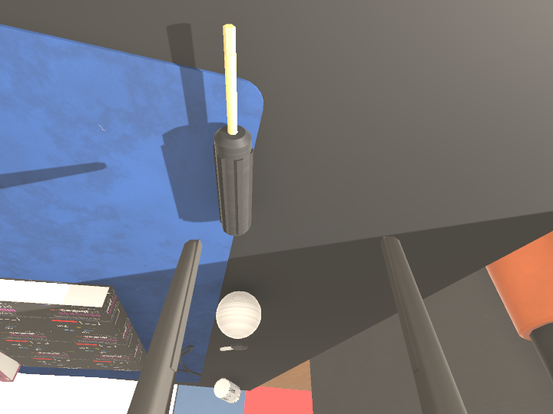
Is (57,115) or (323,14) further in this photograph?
(57,115)

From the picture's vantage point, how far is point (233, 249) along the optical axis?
10.01 inches

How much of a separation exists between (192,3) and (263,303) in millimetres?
281

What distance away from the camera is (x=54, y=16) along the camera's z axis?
12.5 centimetres

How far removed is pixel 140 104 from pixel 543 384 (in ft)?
1.575

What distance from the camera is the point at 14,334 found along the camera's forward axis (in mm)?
339

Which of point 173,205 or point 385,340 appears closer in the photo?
point 173,205

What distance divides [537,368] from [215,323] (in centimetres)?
37.5

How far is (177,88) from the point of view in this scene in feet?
0.479

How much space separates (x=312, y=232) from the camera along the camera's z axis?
23.6cm

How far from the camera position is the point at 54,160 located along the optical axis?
0.180 meters

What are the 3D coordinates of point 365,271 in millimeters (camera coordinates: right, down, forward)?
(80, 58, 281)

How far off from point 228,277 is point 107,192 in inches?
5.28

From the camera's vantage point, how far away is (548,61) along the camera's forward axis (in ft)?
0.453

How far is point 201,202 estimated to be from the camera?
0.681 feet

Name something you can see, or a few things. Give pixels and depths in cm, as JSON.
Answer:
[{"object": "key", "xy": [235, 346], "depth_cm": 43.9}, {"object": "screwdriver", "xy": [233, 153], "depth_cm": 15.1}, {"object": "ball", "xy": [238, 314], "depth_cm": 27.8}, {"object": "battery", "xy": [226, 390], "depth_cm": 58.4}, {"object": "book", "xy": [67, 326], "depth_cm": 32.0}]

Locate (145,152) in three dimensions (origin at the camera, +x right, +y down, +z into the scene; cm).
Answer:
(-7.3, -3.0, 17.5)

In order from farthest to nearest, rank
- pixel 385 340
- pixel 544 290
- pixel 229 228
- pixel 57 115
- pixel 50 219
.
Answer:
pixel 385 340, pixel 544 290, pixel 50 219, pixel 229 228, pixel 57 115
